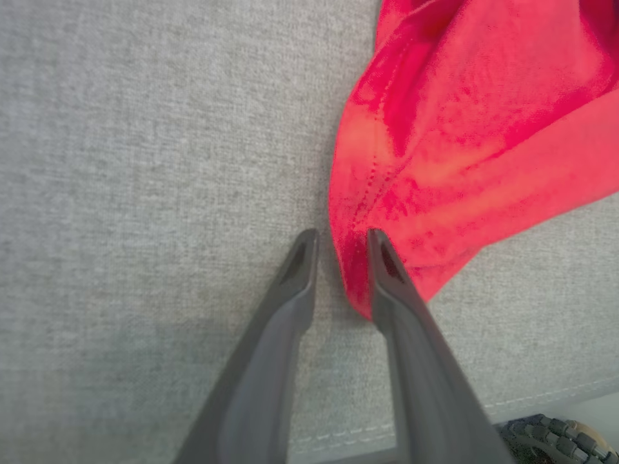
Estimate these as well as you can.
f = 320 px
Q1. Figure out whether the point at (167, 198) or the point at (432, 278) is nearer the camera.
A1. the point at (167, 198)

Q2. The garment at (487, 149) is how far from the camera?
A2. approximately 11.9 centimetres

Q3. Next, the distance between the garment at (487, 149) and the point at (167, 198).
A3. approximately 11.6 centimetres

Q4. How far is the point at (320, 228) from me, looking through this camera?
A4. approximately 10.5 centimetres

Q5. Find the distance between the point at (507, 72) and the camera.
A5. approximately 11.4 centimetres

Q6. How far from the camera would you say the point at (133, 339) is?
A6. approximately 9.0 centimetres

